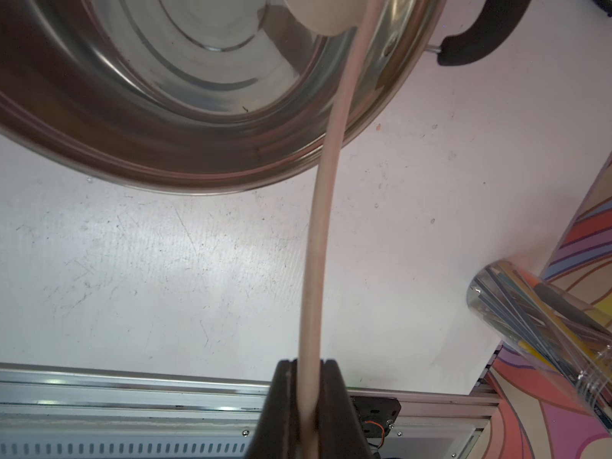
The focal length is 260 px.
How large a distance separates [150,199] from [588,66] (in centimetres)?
48.0

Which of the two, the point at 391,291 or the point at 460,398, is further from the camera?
the point at 460,398

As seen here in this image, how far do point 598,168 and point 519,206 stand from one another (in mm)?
115

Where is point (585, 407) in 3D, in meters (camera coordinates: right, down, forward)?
(0.252, 0.149, 0.225)

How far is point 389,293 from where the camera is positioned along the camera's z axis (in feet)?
1.079

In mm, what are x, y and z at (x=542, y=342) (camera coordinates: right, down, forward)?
(255, 114, 271)

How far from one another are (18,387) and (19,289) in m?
0.117

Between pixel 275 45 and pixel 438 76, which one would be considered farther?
pixel 438 76

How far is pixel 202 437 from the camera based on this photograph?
354 mm

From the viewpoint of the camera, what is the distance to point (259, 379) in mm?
339

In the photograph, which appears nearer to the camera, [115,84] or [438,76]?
[115,84]

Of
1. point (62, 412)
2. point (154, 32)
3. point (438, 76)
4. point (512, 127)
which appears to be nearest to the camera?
point (154, 32)

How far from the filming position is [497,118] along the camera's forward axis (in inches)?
10.89

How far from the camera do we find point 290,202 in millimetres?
269

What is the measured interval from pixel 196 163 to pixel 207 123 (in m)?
0.095

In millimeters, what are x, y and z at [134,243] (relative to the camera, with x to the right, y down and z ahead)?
(-169, 13, 257)

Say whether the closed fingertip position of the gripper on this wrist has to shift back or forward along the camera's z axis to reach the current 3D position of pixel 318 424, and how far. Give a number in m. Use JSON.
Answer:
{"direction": "back", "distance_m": 0.029}

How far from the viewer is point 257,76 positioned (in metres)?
0.226

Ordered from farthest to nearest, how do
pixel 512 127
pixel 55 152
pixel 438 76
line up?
pixel 512 127, pixel 438 76, pixel 55 152

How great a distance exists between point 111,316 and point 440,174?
0.388 metres

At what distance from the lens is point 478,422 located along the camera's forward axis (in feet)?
1.497

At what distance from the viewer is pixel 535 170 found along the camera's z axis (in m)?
0.306

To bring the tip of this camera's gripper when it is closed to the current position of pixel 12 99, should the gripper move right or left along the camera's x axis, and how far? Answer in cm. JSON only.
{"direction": "left", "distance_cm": 13.8}

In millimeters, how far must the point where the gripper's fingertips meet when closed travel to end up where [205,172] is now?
110

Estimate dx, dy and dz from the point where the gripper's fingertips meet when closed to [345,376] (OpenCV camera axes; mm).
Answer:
(54, 145, 270)

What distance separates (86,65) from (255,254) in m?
0.192

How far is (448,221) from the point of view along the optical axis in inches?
12.14
